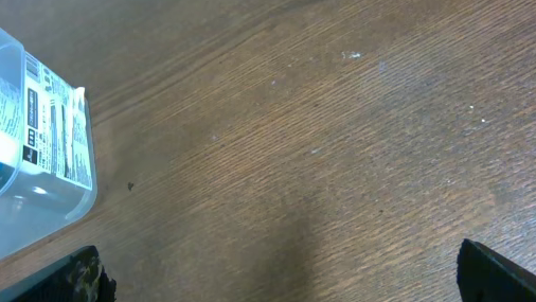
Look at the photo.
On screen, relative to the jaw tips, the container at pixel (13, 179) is higher.
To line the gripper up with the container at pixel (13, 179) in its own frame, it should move 13.6 centimeters to the left and 2.4 centimeters down.
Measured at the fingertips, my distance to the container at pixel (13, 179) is 16.2 centimeters.
